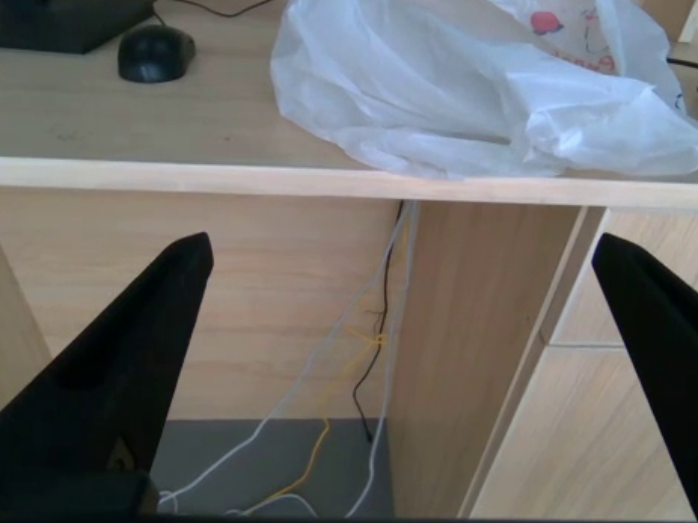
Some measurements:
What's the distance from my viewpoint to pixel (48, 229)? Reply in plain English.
The camera depth at pixel (48, 229) is 85.9 cm.
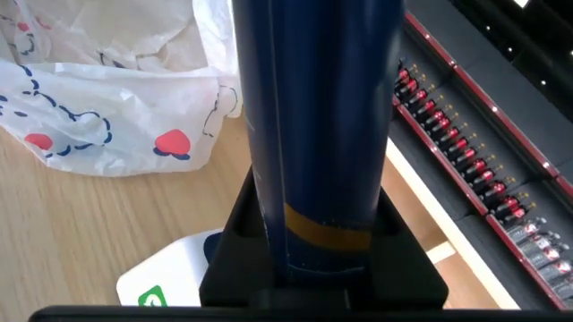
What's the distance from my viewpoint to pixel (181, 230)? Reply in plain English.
The camera depth at pixel (181, 230) is 23.0 cm.
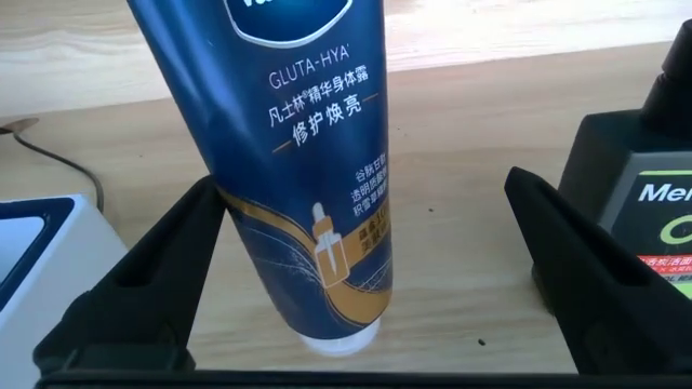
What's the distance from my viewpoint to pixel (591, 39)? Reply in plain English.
The camera depth at pixel (591, 39) is 44.7 cm.
